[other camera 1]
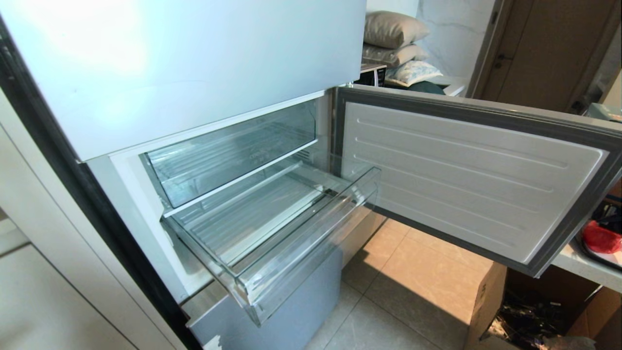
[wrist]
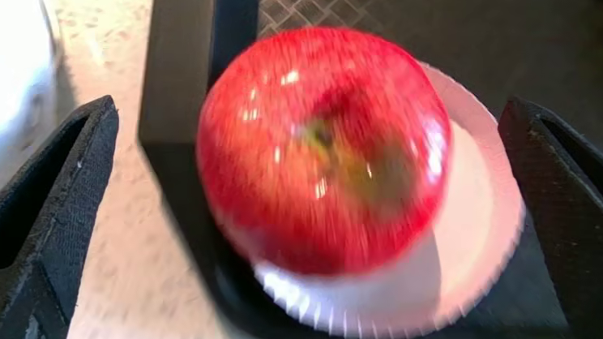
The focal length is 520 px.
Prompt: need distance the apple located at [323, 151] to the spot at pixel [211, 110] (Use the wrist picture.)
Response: About 0.035 metres apart.

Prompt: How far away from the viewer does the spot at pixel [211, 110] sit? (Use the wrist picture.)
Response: Approximately 0.152 metres.

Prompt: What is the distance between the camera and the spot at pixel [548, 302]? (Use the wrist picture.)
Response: The camera is 0.199 metres from the spot at pixel [548, 302].

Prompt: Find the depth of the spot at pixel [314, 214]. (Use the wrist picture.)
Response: It's 0.144 metres away.

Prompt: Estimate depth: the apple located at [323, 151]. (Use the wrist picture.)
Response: Around 0.144 metres.

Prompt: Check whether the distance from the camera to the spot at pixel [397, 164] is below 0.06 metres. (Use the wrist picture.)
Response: No.

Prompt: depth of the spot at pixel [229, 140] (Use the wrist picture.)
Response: 0.146 metres.

